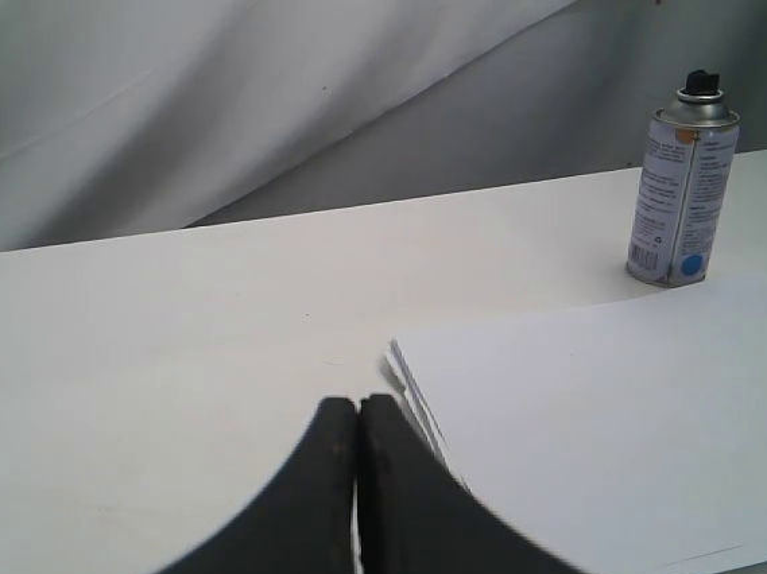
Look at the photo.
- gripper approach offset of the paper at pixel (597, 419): 0.249 m
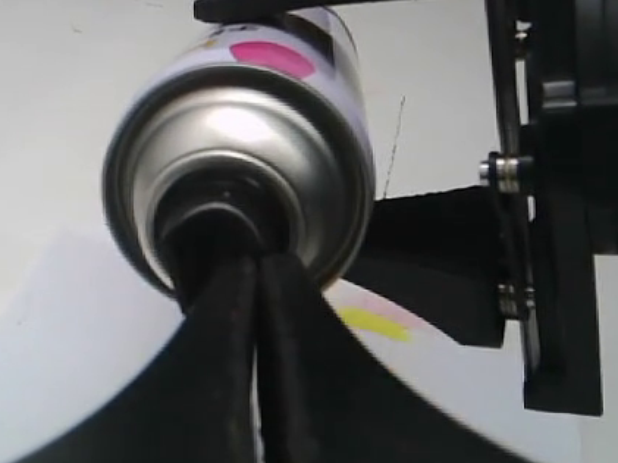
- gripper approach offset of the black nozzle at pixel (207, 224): 0.019 m
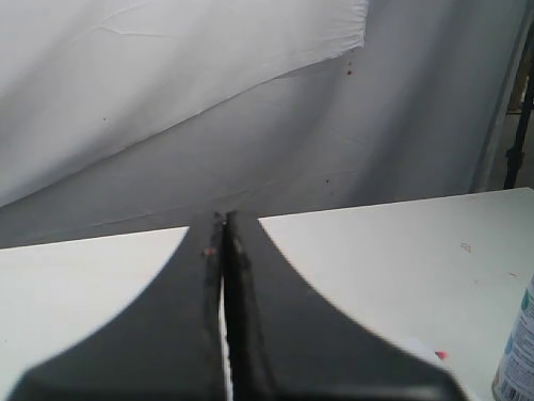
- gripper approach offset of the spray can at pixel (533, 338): 0.254 m
